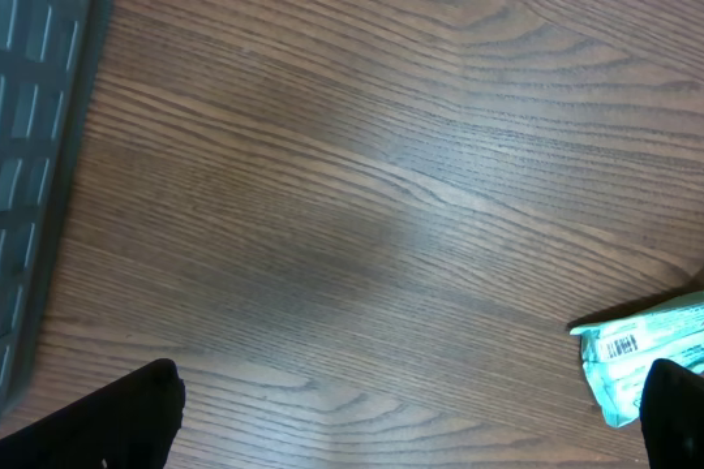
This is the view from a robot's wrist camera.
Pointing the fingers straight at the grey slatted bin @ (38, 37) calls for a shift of 15.9cm left and 7.0cm up.
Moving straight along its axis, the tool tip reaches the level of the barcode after 16.4cm.
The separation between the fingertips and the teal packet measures 29.3cm.
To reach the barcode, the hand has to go right.
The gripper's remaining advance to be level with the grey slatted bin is 13.8cm.
